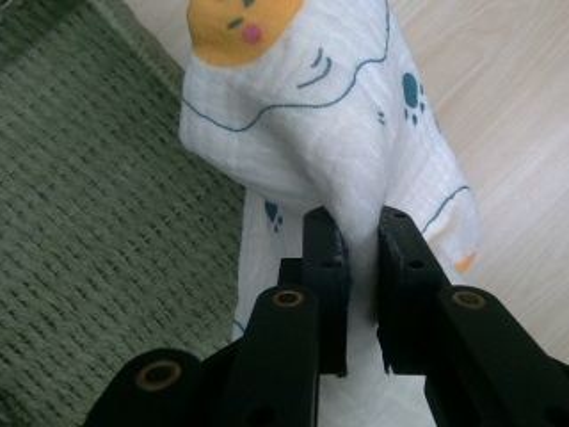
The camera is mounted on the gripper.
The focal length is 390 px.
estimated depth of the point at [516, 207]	0.29 metres
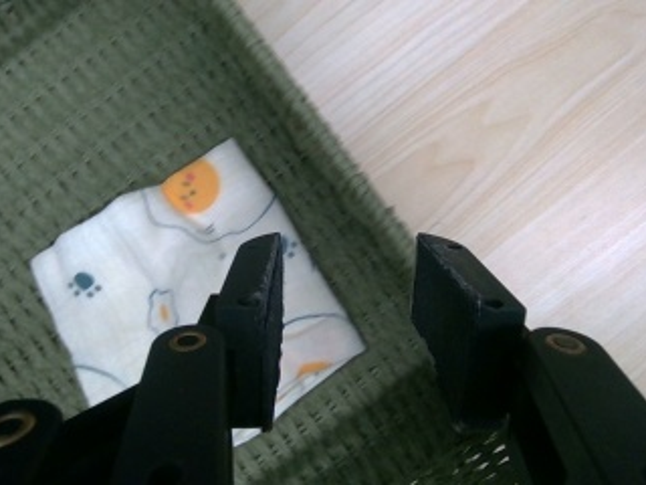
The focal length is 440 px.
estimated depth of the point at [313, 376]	0.25 metres
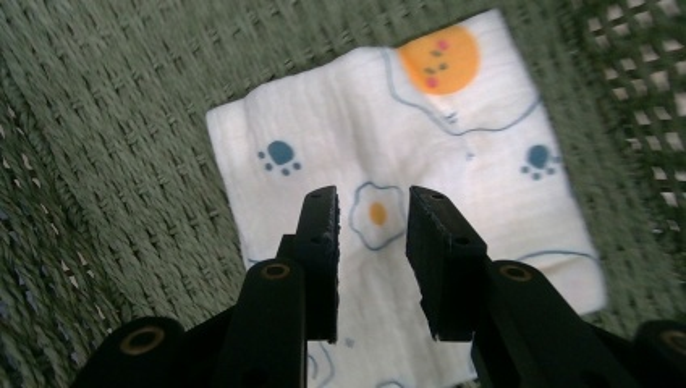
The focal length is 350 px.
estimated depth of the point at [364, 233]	0.16 metres
